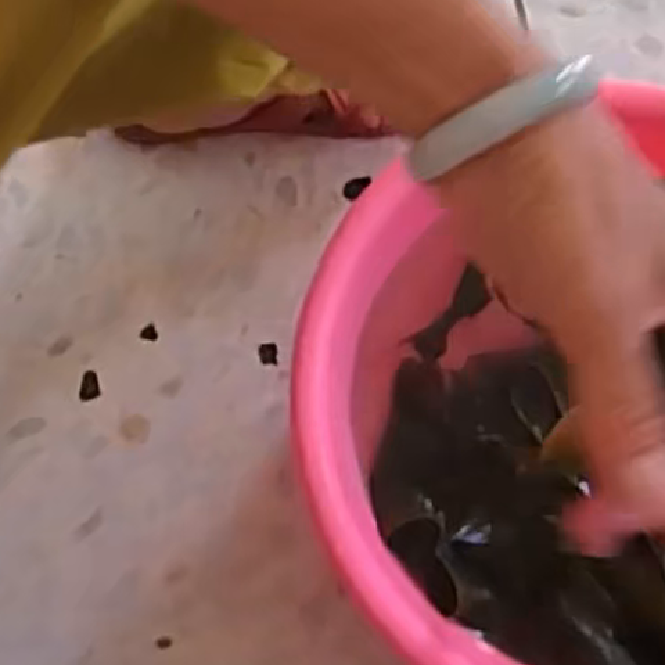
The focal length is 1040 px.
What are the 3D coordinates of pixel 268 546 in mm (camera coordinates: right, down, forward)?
(-41, 136, 686)

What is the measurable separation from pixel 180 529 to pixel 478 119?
472mm

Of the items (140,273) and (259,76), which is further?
(140,273)

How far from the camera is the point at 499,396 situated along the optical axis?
2.109ft

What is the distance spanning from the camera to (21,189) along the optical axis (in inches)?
29.32

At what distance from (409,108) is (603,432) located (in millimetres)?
101

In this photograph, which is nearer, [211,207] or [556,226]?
[556,226]

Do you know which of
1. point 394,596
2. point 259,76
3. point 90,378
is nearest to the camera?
point 259,76

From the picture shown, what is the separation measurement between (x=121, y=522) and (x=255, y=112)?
28.3 centimetres

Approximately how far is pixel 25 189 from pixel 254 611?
333 millimetres

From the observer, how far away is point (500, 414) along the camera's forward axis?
641 millimetres

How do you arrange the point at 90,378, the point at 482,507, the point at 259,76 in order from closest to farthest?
the point at 259,76 < the point at 482,507 < the point at 90,378

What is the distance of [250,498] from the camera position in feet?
2.271

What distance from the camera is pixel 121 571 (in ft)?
2.253

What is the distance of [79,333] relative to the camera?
28.26 inches

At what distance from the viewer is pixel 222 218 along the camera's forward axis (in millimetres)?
734

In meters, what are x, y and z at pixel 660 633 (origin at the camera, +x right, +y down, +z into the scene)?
(0.188, 0.171, 0.611)

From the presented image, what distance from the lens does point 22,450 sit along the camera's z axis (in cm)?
70.2

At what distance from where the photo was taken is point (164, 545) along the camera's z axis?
687 mm

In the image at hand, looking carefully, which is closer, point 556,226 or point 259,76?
point 556,226

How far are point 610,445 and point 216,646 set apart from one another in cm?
46.0

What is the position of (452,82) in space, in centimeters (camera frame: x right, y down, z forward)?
(3.2, -6.7, 27.5)

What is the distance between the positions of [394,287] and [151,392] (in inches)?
7.02
